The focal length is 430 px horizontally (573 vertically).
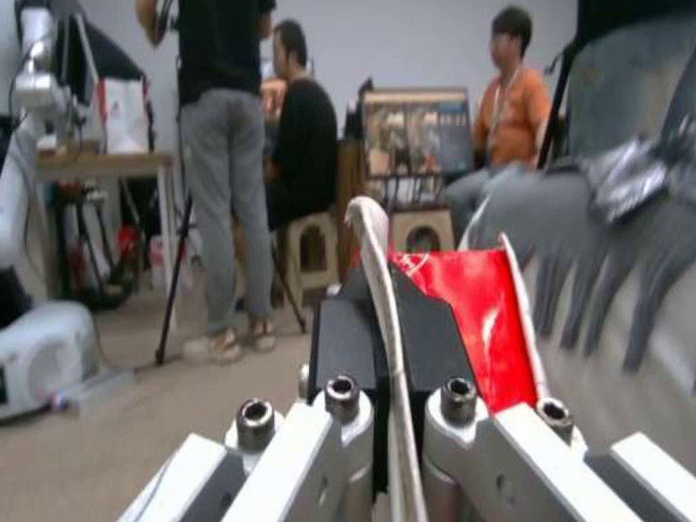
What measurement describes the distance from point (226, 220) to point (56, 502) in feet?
2.966

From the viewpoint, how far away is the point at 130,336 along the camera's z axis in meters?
2.041

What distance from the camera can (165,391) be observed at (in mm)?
1518

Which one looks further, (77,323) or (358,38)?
(358,38)

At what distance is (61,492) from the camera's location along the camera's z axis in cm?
104.8

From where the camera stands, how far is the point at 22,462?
1161 millimetres

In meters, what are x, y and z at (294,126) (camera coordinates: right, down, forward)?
(-0.256, -0.485, 2.094)

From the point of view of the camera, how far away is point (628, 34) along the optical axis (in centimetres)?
95.7

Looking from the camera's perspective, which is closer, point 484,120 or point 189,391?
point 189,391

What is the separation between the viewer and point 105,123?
1.809 m

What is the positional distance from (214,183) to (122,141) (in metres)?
0.554

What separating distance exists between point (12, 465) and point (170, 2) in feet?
3.949

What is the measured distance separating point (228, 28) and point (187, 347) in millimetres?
947

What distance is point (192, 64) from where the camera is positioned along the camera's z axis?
1.526 metres

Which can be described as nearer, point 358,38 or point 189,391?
point 189,391

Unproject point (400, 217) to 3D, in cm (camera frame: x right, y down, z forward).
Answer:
(23.5, -14.0, 191.0)

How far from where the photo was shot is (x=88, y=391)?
1.435 metres
